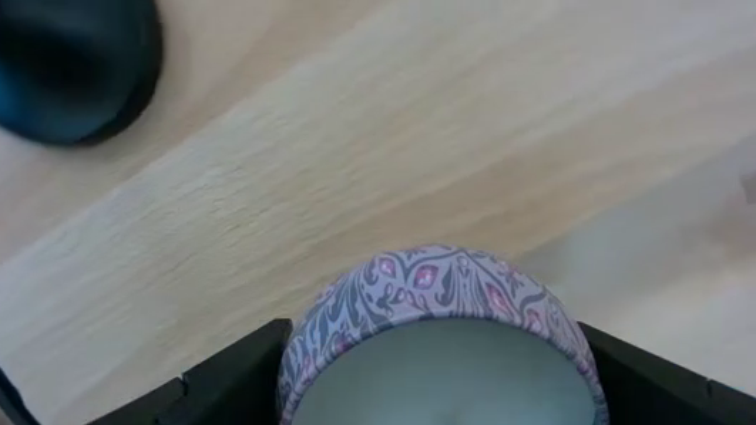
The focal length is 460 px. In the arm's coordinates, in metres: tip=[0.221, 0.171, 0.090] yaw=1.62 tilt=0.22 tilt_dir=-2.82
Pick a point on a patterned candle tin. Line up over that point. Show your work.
Patterned candle tin: at (442, 383)
Spot straight below the gripper: (430, 339)
Offset right in the picture: about 0.001 m
Offset up in the picture: about 0.002 m
Picture right, in the arm's axes = (cos(yaw), sin(yaw)) = (cos(1.62), sin(1.62)) = (-0.049, 0.999)
Picture up, in the arm's axes = (-sin(yaw), cos(yaw)) = (-0.999, -0.049)
Move = offset right * picture right + offset up * picture up = 0.001 * (-0.049, 0.999) + 0.002 * (-0.999, -0.049) = (-0.002, 0.001) m
Target = tip + move = (0.221, 0.171) + (-0.002, 0.001) = (0.219, 0.172) m
Length of the move = sqrt((-0.002)^2 + 0.001^2) = 0.002 m
Lined up before moving (within 0.02 m)? 0.002 < 0.02, so yes
